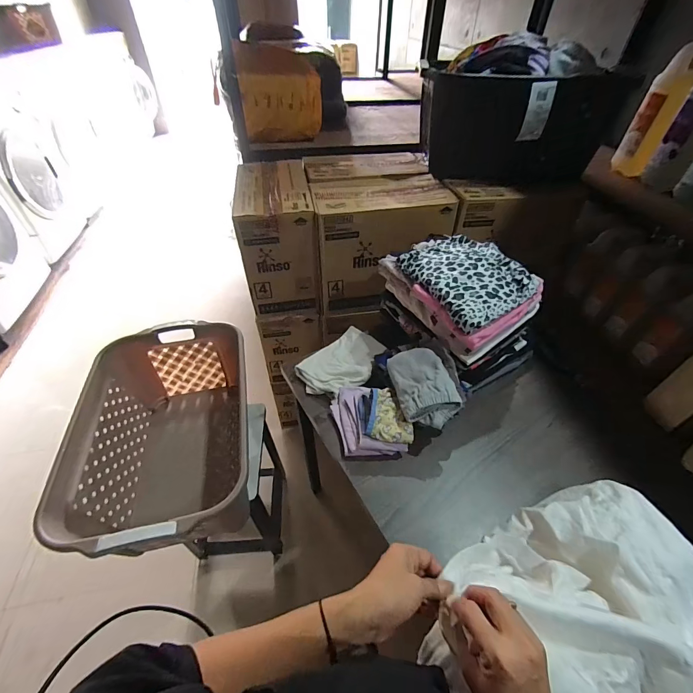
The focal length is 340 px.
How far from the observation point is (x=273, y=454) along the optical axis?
1.359 meters

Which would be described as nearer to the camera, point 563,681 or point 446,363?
point 563,681

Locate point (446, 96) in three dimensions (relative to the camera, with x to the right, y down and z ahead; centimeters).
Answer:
(26.6, -66.3, 89.0)

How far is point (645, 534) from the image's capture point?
0.473 m

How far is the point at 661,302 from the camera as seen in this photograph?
41.18 inches

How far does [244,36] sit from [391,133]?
1.237 metres

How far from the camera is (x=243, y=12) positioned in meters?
1.987

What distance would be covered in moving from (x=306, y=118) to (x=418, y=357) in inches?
43.83

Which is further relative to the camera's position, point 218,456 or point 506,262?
point 218,456

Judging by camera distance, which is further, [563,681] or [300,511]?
[300,511]

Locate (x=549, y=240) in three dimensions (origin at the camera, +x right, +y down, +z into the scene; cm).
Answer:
(66.0, -34.3, 108.9)

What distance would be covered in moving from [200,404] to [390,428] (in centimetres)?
68.2

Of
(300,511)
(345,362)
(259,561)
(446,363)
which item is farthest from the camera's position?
(300,511)

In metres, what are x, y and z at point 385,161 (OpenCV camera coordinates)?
(0.133, -0.623, 1.131)

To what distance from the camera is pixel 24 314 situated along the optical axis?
214.1 cm

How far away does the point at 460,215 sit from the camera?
3.099 feet

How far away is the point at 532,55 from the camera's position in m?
0.826

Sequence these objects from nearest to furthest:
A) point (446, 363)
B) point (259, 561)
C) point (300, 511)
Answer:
point (446, 363) → point (259, 561) → point (300, 511)

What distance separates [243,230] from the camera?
0.882m

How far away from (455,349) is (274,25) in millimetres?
2487

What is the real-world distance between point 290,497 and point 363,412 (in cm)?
89.0

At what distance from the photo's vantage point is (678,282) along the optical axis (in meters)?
0.991

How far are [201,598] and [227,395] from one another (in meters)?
0.741
